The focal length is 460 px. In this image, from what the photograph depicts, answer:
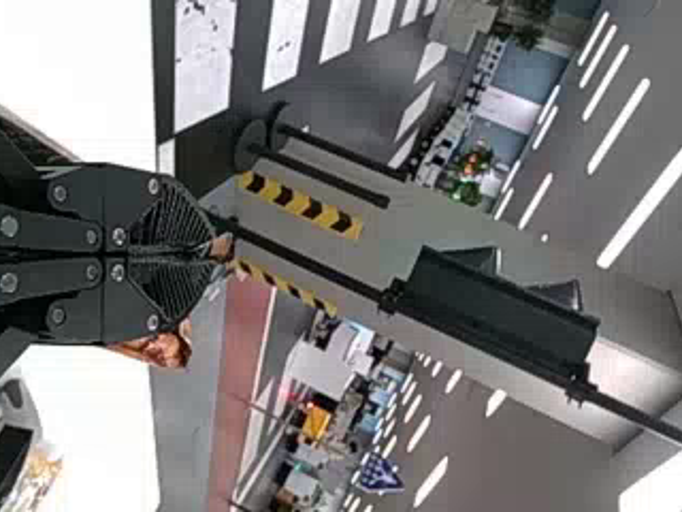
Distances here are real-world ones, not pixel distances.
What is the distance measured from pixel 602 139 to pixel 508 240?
4.310 metres

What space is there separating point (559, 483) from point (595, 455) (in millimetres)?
474

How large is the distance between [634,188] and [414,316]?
3.612 meters

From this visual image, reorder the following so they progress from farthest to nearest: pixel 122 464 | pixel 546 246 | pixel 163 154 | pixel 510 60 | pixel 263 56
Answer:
pixel 510 60 → pixel 546 246 → pixel 263 56 → pixel 163 154 → pixel 122 464

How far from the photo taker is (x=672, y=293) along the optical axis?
2.846m

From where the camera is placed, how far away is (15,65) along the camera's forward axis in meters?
0.474

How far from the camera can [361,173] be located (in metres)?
3.274

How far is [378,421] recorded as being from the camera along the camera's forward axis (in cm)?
1579.1

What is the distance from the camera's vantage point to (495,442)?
16.567 ft

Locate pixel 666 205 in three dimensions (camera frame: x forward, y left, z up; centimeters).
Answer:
(344.3, -249.1, 38.5)

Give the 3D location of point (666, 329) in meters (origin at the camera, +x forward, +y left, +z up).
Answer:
(2.541, -1.837, -0.416)

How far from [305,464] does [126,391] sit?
12.424 metres

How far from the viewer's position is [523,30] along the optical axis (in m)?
13.074

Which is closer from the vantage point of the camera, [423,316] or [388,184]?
[423,316]

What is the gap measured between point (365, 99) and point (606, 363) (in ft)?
10.697

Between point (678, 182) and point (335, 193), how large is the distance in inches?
104.84

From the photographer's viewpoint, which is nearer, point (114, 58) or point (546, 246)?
point (114, 58)

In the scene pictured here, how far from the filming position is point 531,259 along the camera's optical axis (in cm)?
282.3

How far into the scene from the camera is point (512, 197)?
38.868 ft

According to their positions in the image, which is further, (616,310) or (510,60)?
(510,60)

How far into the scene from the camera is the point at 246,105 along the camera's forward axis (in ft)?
8.124

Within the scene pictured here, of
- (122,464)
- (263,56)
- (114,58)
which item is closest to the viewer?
(114,58)

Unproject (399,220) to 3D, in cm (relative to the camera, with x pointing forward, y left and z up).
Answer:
(284.5, -36.2, 21.7)
